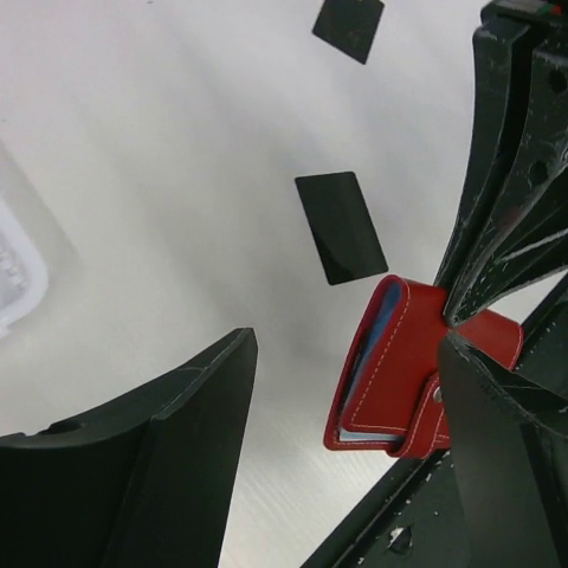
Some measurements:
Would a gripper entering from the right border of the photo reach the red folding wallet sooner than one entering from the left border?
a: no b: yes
b
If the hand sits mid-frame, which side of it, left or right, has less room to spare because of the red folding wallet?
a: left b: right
b
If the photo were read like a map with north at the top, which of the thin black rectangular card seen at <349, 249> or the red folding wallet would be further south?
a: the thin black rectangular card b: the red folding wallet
b
